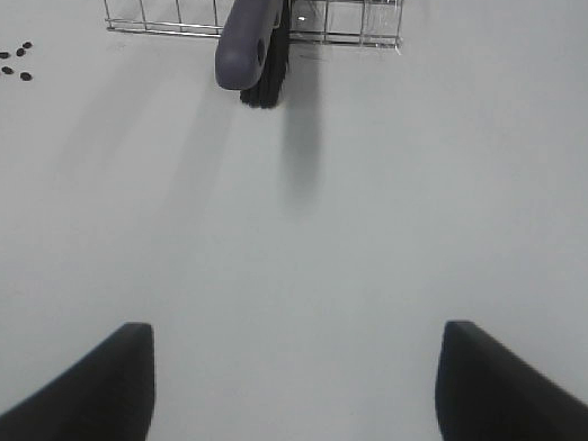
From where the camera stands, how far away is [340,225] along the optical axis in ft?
1.400

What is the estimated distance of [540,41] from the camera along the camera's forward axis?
57.5 centimetres

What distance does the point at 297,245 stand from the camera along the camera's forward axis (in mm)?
415

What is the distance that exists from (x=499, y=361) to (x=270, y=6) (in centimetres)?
32.3

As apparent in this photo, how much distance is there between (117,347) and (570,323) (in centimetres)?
35.4

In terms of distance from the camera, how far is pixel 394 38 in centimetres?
57.3

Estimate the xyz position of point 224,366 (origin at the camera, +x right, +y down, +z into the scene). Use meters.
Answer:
(-0.044, 0.092, 0.357)

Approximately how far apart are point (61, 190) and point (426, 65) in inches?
13.83

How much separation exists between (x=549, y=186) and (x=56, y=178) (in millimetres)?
393

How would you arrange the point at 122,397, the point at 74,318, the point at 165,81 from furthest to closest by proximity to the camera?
the point at 165,81
the point at 74,318
the point at 122,397

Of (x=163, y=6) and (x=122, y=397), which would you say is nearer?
(x=122, y=397)

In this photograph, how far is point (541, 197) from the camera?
44.7 centimetres

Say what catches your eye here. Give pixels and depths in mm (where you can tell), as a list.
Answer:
- brush [256,27]: 346 mm
- wire rack [161,3]

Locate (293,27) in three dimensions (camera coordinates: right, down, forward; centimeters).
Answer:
(-0.1, -20.0, 58.3)

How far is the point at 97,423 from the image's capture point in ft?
0.292

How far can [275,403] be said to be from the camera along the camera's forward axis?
343mm

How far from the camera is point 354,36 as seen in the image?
57.5 centimetres

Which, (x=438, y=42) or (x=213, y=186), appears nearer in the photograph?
(x=213, y=186)
